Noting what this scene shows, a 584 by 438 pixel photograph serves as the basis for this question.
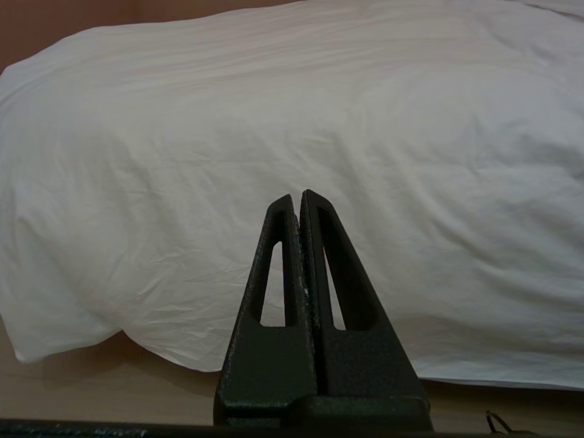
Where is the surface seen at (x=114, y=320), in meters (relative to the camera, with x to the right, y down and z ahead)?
(-0.310, 0.177, 0.668)

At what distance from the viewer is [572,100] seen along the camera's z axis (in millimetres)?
556

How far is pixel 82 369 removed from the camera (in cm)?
88.6

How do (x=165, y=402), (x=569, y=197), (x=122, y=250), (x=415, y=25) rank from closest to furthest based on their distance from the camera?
(x=569, y=197), (x=122, y=250), (x=165, y=402), (x=415, y=25)

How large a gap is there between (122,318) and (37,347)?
0.181 m

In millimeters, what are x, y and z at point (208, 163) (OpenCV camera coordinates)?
(-126, -83, 591)

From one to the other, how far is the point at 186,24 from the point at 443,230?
1.063 metres

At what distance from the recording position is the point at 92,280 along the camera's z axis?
0.625 meters

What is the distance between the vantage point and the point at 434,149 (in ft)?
1.830

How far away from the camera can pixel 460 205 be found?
54.7cm

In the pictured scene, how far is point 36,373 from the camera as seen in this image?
0.886 meters

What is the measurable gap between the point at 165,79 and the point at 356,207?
431 mm

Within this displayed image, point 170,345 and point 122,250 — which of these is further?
point 170,345

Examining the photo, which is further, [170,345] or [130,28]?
[130,28]

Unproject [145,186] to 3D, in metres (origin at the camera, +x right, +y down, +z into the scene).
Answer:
(-0.228, -0.051, 0.599)

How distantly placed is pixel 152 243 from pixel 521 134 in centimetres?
54.6

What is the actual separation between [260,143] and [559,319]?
0.490 metres

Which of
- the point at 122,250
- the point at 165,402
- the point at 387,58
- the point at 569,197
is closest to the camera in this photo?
the point at 569,197

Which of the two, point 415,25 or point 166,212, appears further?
point 415,25

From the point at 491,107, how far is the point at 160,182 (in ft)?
1.595

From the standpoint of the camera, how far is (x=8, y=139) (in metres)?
0.651

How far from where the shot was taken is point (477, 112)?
56.5 centimetres

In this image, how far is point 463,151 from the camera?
553mm
